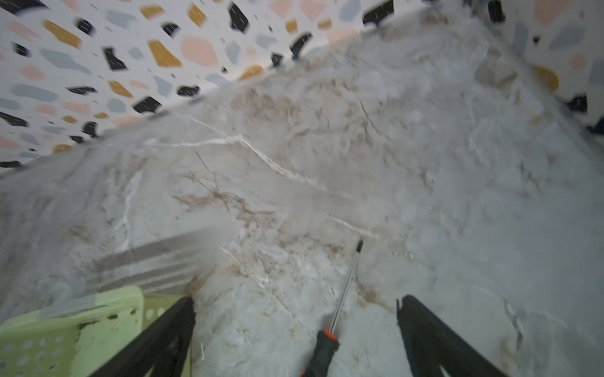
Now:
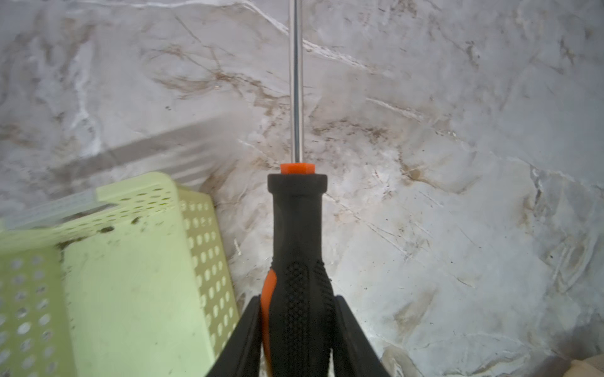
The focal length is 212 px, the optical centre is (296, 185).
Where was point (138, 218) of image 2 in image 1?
[135, 310]
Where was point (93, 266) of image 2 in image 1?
[95, 349]
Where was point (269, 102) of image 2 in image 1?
[248, 216]
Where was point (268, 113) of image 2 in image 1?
[246, 226]
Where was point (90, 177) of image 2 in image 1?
[115, 269]
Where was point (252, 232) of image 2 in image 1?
[216, 337]
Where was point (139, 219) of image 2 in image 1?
[136, 311]
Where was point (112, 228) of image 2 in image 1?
[116, 316]
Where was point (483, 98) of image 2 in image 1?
[440, 221]
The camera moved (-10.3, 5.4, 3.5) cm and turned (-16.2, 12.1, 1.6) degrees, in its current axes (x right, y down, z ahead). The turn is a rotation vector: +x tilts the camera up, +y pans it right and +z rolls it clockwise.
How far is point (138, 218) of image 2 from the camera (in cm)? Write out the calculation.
Match in image 1: (135, 310)
Lens distortion: small, but non-square pixels can throw off triangulation
Estimated depth: about 24.8 cm
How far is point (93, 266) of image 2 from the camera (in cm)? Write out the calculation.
Match in image 1: (95, 349)
Lens distortion: small, but non-square pixels can throw off triangulation
Estimated depth: about 24.5 cm
